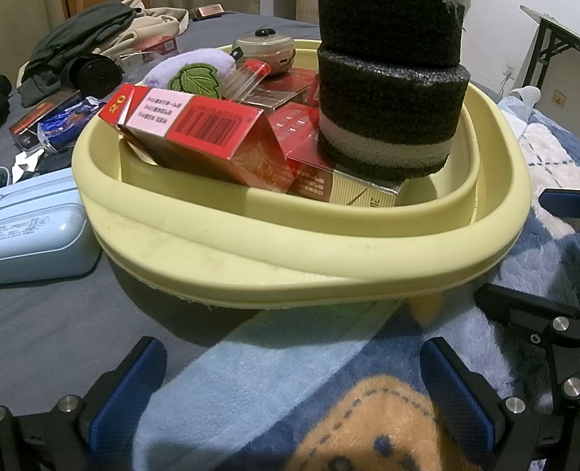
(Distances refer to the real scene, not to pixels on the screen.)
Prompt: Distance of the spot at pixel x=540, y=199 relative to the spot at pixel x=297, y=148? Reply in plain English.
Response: Straight-line distance, the spot at pixel x=297, y=148 to the spot at pixel x=540, y=199: 17.2 centimetres.

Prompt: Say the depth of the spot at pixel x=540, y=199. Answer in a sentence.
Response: The z-distance from the camera to the spot at pixel x=540, y=199 is 15.5 centimetres.

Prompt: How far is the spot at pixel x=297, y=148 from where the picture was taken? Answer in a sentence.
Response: The camera's distance to the spot at pixel x=297, y=148 comes out to 13.9 centimetres.

